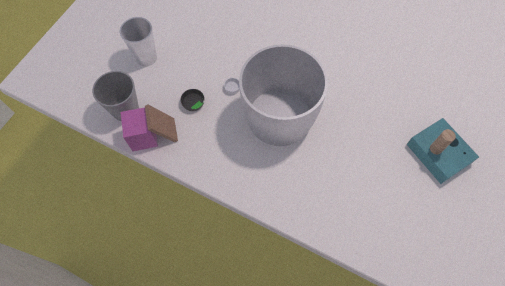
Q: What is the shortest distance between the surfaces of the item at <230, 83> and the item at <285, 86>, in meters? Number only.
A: 0.03
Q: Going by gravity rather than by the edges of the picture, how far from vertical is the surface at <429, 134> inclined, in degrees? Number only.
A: 90
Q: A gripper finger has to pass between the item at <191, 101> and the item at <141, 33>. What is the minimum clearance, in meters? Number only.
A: 0.11
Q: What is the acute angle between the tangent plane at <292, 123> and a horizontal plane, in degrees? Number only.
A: 89
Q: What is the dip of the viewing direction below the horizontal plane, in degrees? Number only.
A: 65
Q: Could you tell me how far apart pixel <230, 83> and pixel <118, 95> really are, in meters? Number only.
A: 0.24
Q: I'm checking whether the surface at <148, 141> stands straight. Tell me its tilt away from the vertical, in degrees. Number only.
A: 0
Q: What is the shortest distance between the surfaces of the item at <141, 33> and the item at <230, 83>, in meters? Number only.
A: 0.17
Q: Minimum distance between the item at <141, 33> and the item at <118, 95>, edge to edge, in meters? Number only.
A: 0.06
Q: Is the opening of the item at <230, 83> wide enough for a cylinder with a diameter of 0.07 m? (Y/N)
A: N
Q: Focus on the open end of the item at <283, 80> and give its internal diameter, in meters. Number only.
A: 0.15
